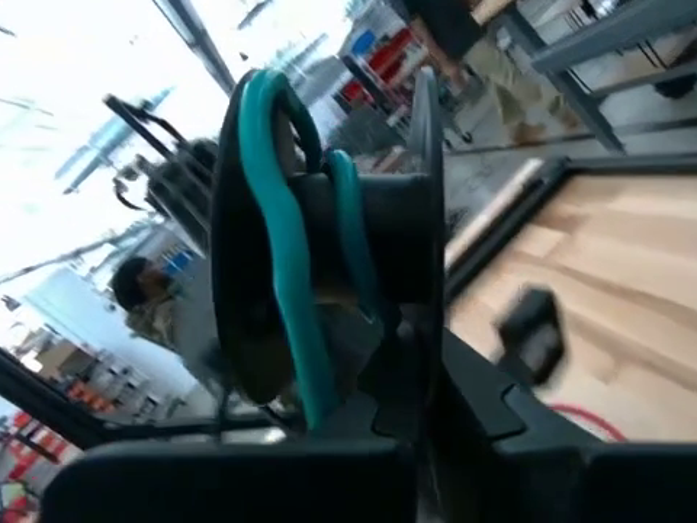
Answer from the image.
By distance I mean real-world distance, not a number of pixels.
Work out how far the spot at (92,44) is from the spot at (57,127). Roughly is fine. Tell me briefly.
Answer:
roughly 0.9 m
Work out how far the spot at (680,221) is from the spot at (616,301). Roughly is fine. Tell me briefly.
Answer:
roughly 0.1 m
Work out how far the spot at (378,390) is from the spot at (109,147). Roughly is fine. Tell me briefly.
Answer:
roughly 5.4 m
